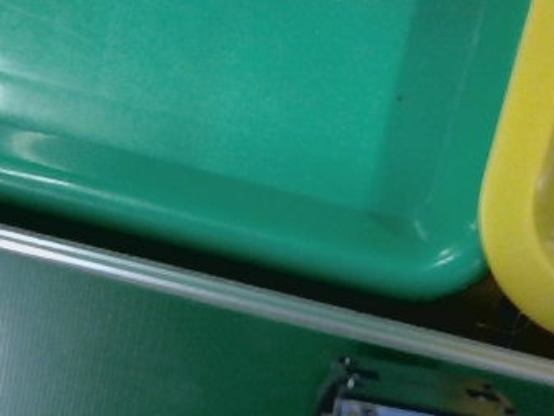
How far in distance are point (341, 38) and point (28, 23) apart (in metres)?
0.09

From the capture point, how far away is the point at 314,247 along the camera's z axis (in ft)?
0.68

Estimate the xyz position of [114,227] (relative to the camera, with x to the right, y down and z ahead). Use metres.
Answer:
(-0.045, 0.006, 0.213)

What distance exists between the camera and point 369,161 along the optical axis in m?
0.23

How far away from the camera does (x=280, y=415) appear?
167 mm

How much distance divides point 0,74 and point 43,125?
19 millimetres

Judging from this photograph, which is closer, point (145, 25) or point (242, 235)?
point (242, 235)

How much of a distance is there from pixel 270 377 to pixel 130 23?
4.77 inches

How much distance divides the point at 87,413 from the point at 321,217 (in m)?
0.09

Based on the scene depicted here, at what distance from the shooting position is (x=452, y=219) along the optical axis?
21.4 cm

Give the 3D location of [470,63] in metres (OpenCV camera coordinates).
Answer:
(0.057, -0.043, 0.227)

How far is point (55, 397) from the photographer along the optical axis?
0.17 meters

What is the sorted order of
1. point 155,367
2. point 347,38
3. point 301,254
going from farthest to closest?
point 347,38, point 301,254, point 155,367

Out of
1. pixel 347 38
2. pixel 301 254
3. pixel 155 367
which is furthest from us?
pixel 347 38

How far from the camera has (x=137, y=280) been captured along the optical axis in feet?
0.55

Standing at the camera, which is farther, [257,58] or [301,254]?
[257,58]

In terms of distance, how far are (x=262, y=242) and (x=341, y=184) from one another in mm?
37

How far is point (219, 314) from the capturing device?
0.548 feet

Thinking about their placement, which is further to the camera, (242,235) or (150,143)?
(150,143)

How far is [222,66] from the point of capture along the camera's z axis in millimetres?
233

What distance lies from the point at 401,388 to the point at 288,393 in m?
0.03

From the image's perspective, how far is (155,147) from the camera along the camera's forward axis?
9.25 inches

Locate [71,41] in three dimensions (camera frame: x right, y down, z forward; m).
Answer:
(-0.061, -0.049, 0.235)
